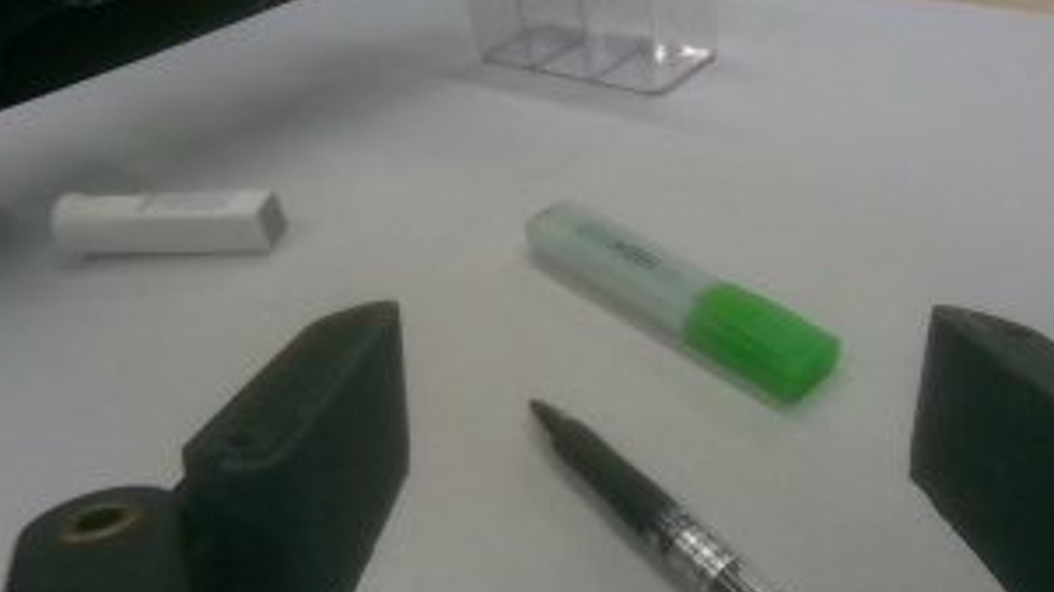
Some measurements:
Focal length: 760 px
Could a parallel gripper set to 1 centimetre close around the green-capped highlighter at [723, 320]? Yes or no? no
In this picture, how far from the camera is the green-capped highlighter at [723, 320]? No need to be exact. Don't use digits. twenty-two centimetres
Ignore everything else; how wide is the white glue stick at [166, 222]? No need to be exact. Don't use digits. two centimetres
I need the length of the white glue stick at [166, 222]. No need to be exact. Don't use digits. nine centimetres
